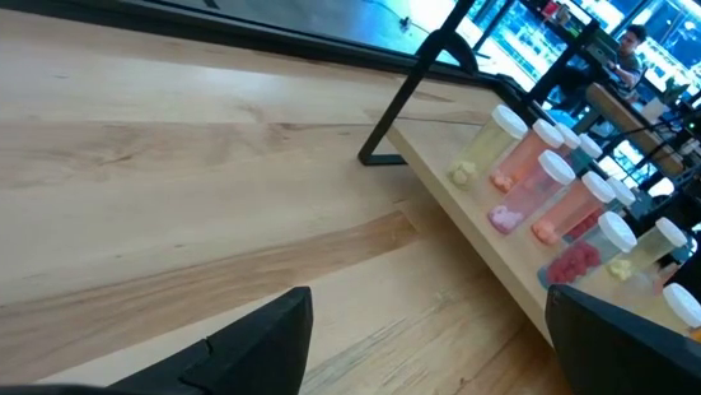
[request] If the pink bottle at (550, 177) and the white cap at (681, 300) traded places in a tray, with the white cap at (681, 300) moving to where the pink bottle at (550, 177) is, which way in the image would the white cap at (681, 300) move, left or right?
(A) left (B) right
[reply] A
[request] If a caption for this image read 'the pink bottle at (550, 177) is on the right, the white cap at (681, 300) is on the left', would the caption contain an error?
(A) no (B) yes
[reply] B
